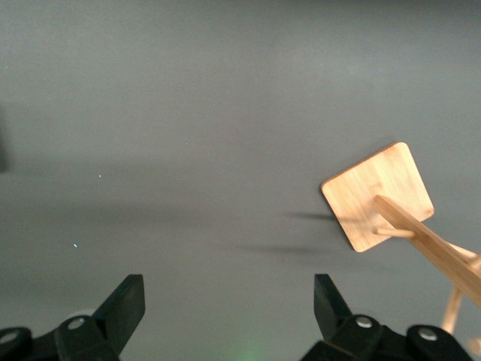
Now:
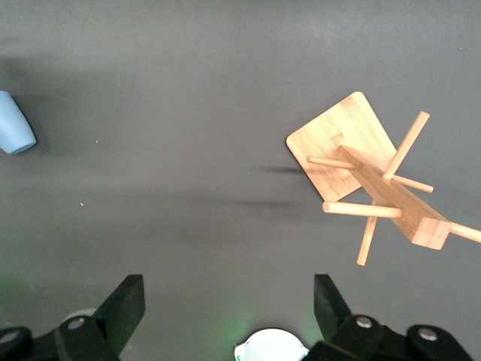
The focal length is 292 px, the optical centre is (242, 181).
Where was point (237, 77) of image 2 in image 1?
[275, 115]
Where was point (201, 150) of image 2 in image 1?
[225, 192]
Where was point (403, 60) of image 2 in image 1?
[448, 112]
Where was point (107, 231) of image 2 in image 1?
[106, 276]
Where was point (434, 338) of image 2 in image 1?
on the gripper
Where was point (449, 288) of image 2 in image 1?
[464, 332]
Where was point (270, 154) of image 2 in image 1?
[303, 200]
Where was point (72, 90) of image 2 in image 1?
[72, 116]
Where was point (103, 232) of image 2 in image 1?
[101, 276]
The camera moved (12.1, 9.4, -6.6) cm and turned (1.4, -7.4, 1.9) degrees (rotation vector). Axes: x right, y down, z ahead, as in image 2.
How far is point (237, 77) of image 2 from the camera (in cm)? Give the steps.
In image 1: (275, 115)
Lens distortion: small
With the camera's turn undone = (275, 115) rotated by (-1.4, 7.4, -1.9) degrees = (312, 119)
Shift in x = 312 - 237 = 75 px
Pixels from centre = 312 - 242 = 70 px
Depth = (focal length · move right - pixels from centre · move ahead) / shift = (292 · 12.1 - 70 · (-6.6)) / 75 = (3533.2 - (-462)) / 75 = 3995.2 / 75 = 53.3 cm
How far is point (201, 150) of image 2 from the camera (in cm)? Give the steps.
In image 1: (225, 192)
Lens distortion: small
With the camera's turn undone = (225, 192) rotated by (-1.4, 7.4, -1.9) degrees = (263, 199)
Shift in x = 263 - 201 = 62 px
Pixels from centre = 263 - 242 = 21 px
Depth = (focal length · move right - pixels from centre · move ahead) / shift = (292 · 12.1 - 21 · (-6.6)) / 62 = (3533.2 - (-138.6)) / 62 = 3671.8 / 62 = 59.2 cm
